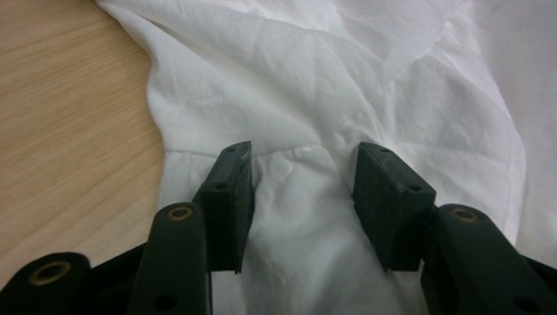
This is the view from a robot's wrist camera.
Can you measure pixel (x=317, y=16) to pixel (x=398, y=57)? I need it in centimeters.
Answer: 5.4 centimeters
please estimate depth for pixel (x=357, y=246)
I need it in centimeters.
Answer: 8.9 centimeters
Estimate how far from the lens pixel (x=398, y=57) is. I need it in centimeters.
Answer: 15.1 centimeters
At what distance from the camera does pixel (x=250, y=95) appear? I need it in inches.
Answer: 4.8 inches
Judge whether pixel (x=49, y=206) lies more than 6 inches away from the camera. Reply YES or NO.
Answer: NO
